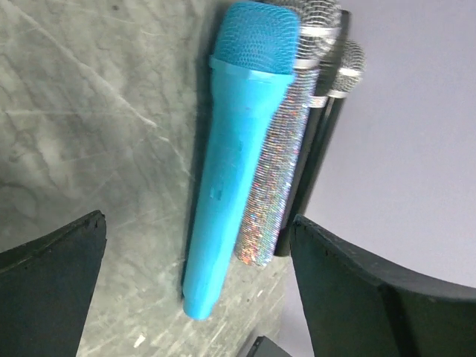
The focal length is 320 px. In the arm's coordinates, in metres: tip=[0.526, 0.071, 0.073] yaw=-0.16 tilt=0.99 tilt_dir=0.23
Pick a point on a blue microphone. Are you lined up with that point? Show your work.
Blue microphone: pixel (252, 59)
Spot straight below the gripper: (122, 182)
Error right in the image ≈ 0.061 m
Error up in the image ≈ 0.061 m
Image right, in the arm's axes = (cos(yaw), sin(yaw)) = (cos(-0.16), sin(-0.16)) = (0.987, -0.159)
Image up, in the arm's axes = (-sin(yaw), cos(yaw)) = (0.159, 0.987)
Move = error right * image right + error up * image up = 0.061 * (0.987, -0.159) + 0.061 * (0.159, 0.987) = (0.070, 0.051) m
Goal = tip + move = (0.526, 0.071) + (0.070, 0.051) = (0.596, 0.122) m
Distance to move = sqrt(0.070^2 + 0.051^2) = 0.087 m
Lined up (within 0.02 m)? 0.087 >= 0.02, so no
